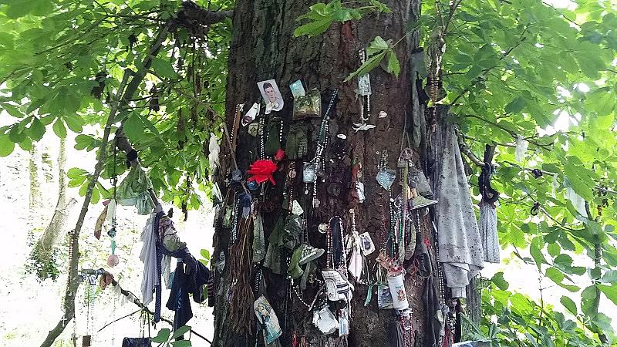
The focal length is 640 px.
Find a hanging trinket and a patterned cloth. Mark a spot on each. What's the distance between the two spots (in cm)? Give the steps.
Hanging trinket: at (364, 98), depth: about 191.8 cm
Patterned cloth: at (455, 215), depth: about 197.6 cm
Difference in the image plane: about 45.9 cm
Depth difference = 197.6 - 191.8 = 5.8 cm
Total distance = sqrt(difference in the image plane^2 + depth difference^2) = sqrt(45.9^2 + 5.8^2) = 46.3 cm
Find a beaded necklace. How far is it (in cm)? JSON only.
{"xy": [322, 146], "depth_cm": 188.4}
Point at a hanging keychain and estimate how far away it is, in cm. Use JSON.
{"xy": [113, 223], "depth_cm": 222.4}
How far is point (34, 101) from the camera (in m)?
1.997
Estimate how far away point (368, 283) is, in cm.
184.2
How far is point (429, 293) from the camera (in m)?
1.906
